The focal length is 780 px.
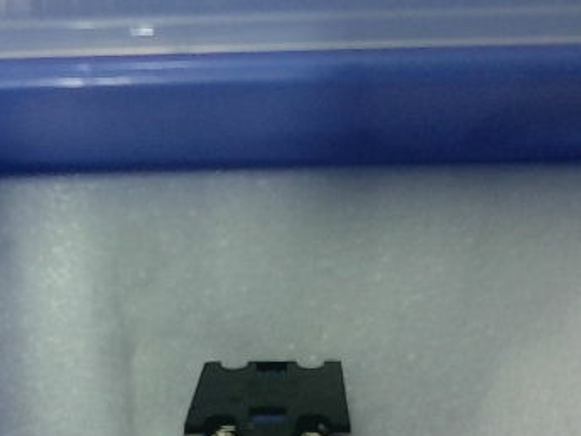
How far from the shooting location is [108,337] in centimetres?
16.5

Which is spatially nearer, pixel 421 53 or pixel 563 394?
pixel 421 53

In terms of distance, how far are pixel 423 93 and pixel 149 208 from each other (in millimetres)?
62

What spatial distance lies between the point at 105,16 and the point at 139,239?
0.053 m

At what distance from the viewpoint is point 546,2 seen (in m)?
0.128

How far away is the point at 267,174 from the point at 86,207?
3.8 centimetres

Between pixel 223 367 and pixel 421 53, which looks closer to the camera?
pixel 421 53

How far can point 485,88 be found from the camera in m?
0.131

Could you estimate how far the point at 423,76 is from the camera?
0.418 ft

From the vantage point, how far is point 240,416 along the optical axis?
13.9 cm

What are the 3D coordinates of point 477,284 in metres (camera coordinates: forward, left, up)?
(0.168, -0.039, -0.014)

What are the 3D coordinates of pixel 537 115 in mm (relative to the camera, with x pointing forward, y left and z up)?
(143, -44, 18)

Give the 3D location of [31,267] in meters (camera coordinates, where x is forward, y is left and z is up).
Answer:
(0.162, 0.055, -0.010)

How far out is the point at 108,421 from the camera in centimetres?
16.8

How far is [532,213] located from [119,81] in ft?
0.297

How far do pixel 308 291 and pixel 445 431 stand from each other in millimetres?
44

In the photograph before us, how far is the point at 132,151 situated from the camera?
0.502ft

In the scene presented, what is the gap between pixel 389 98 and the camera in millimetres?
134

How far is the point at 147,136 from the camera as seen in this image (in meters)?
0.146

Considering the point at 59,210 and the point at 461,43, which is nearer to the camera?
the point at 461,43

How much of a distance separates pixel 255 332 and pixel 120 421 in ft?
0.117
